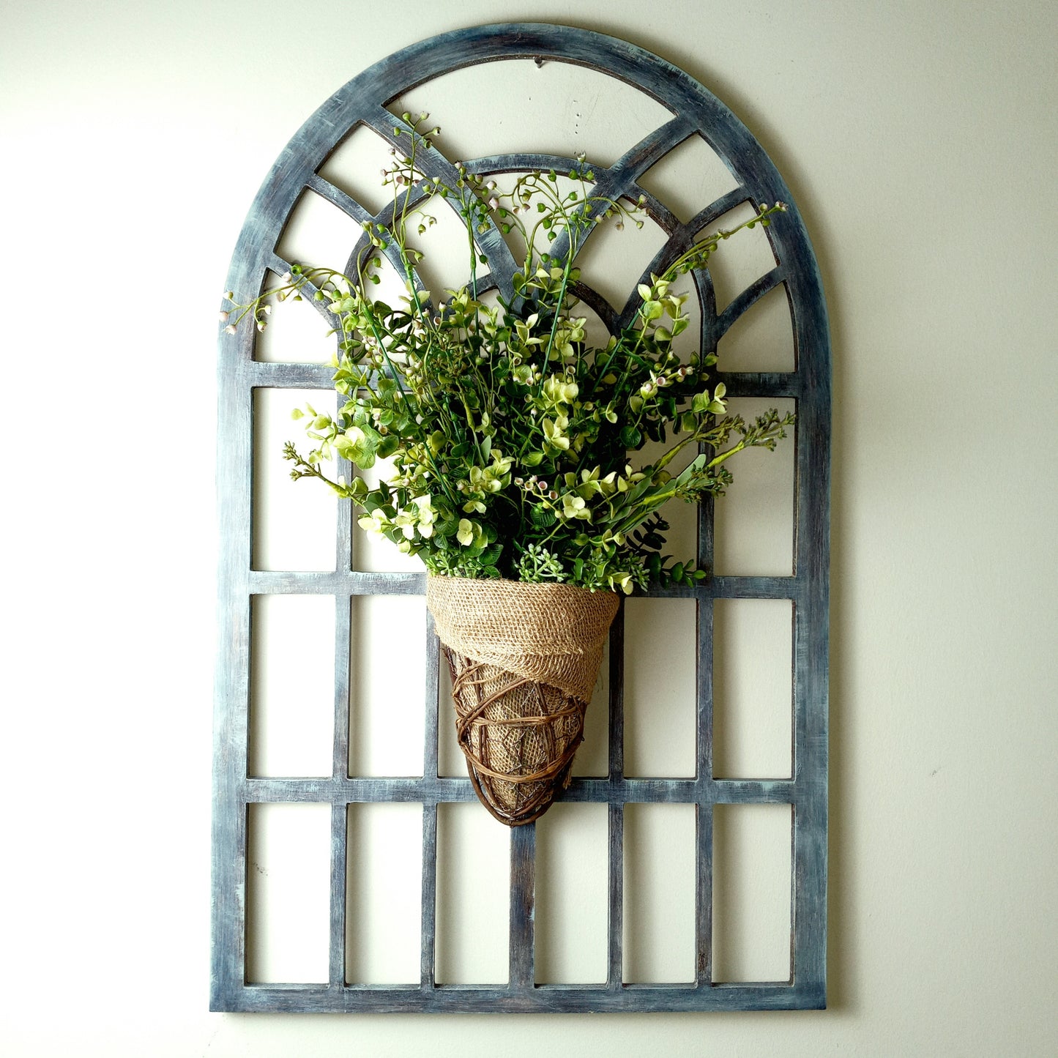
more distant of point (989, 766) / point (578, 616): Point (989, 766)
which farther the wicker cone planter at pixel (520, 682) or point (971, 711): Point (971, 711)
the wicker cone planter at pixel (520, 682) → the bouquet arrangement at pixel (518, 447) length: 208 mm
